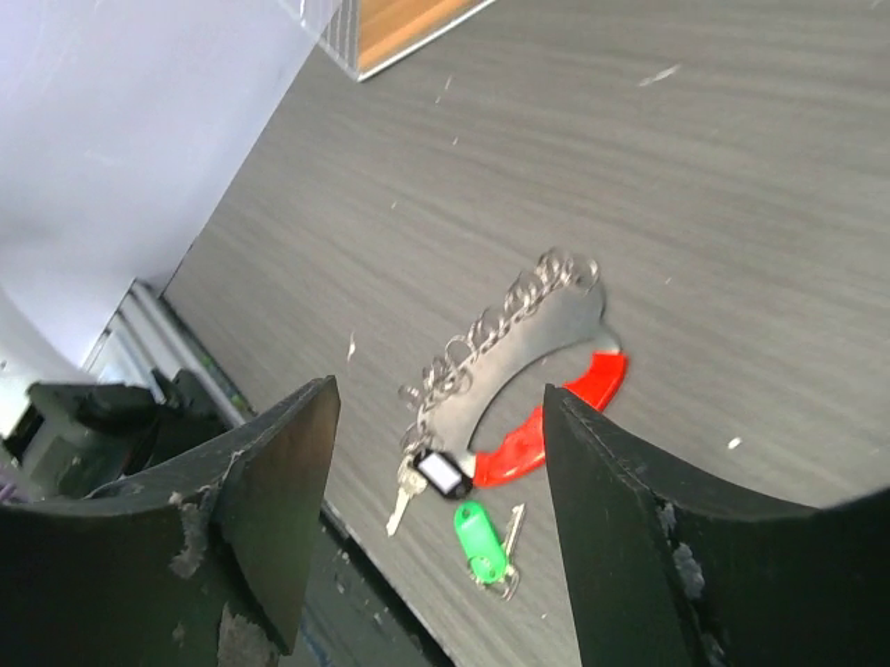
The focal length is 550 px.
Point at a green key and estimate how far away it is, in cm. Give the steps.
Position in the image: (487, 556)
Edges: (461, 504), (498, 581)
Size in the image = sqrt((498 - 461)^2 + (581 - 504)^2) = 85 px
Physical size ≈ 4.8 cm
Distance from the camera = focal length * physical size / size in the image = 550 * 4.8 / 85 = 31.1 cm
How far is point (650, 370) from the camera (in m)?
0.30
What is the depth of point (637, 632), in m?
0.08
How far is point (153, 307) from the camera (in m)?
0.64
